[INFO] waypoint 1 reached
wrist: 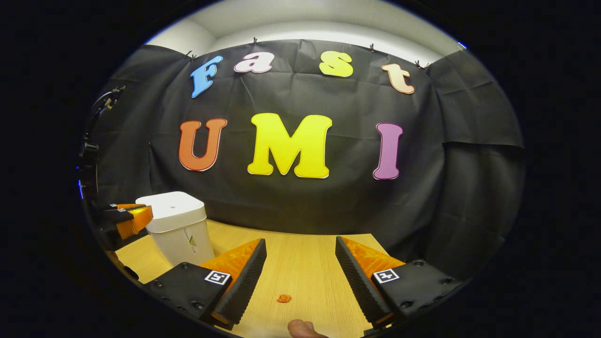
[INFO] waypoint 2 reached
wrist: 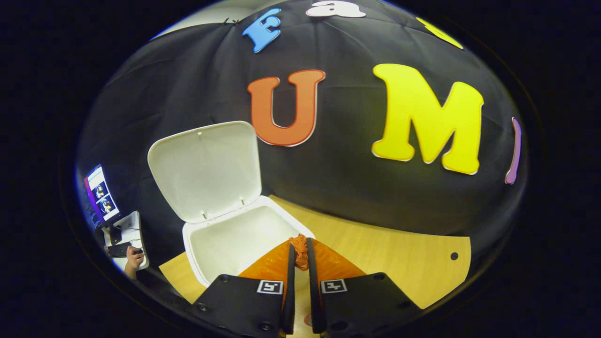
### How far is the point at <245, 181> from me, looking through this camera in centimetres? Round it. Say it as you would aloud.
twenty-nine centimetres

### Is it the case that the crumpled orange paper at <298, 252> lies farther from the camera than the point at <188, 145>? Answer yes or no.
no

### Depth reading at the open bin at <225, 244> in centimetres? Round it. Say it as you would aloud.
thirty centimetres

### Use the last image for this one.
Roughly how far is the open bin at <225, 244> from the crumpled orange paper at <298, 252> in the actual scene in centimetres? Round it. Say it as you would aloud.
twenty-nine centimetres

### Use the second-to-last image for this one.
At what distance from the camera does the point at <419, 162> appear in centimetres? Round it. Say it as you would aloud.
sixty-four centimetres

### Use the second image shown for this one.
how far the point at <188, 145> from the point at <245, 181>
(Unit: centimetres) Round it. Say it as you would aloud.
fourteen centimetres

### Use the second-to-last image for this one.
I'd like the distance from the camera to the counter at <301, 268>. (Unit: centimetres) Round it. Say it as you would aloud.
forty-six centimetres

